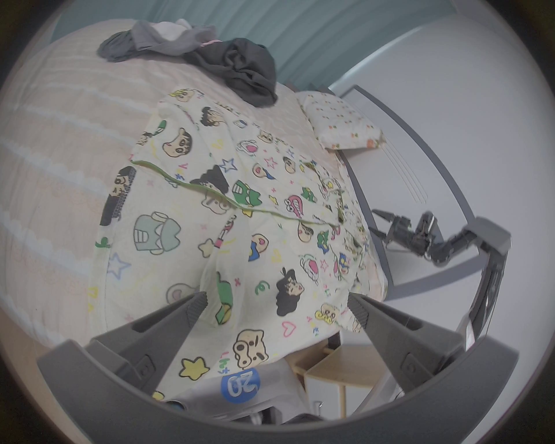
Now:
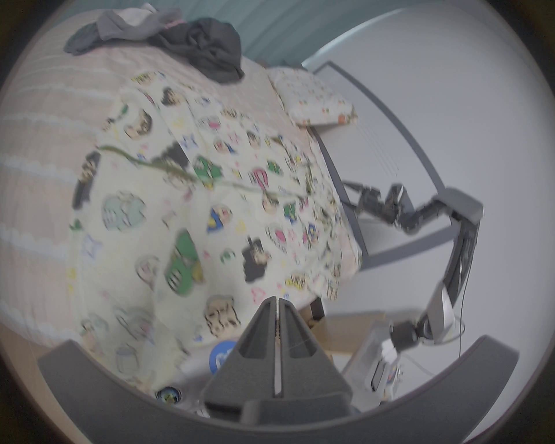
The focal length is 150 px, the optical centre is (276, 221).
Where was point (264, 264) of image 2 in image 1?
[296, 296]
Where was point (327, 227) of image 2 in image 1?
[357, 257]
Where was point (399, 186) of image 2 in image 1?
[430, 215]
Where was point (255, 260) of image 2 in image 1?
[288, 292]
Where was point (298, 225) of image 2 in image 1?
[330, 255]
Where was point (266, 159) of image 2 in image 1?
[300, 185]
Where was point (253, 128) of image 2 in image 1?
[288, 153]
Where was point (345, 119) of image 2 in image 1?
[374, 144]
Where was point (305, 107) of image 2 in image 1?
[334, 131]
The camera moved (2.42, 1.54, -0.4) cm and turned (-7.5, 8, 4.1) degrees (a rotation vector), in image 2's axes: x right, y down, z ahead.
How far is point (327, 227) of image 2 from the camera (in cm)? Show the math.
Same point in image 1: (357, 257)
Lens distortion: too large to triangulate
Depth by eye: about 39.4 cm
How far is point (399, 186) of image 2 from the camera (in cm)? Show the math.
Same point in image 1: (430, 215)
Lens distortion: too large to triangulate
Depth by eye: about 37.9 cm
